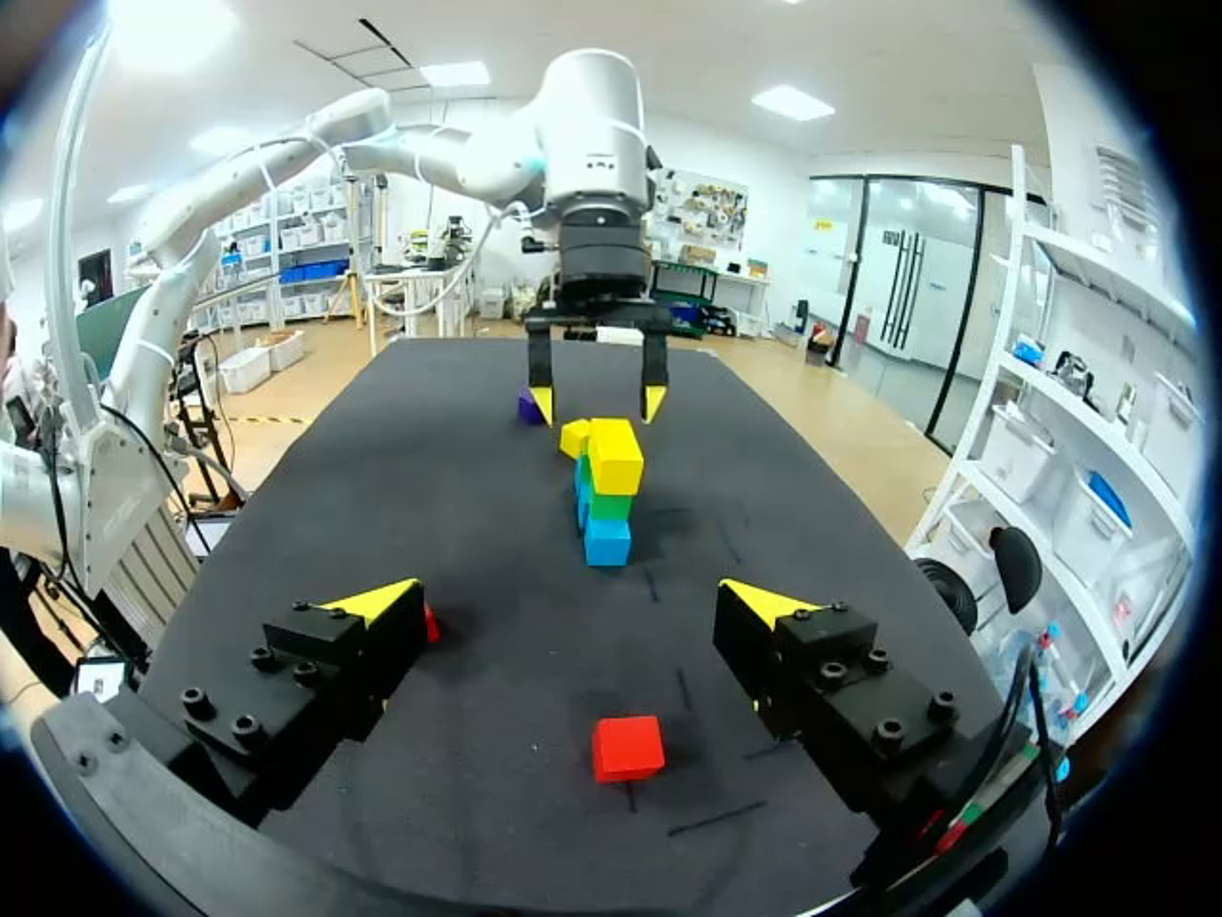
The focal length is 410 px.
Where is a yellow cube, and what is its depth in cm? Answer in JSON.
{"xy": [617, 463], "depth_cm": 27.2}
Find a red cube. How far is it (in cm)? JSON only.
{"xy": [631, 753], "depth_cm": 15.0}
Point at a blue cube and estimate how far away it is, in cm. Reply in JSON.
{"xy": [608, 539], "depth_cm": 28.9}
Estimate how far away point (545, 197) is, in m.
0.317
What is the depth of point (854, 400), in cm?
295.2
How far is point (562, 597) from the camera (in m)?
0.272
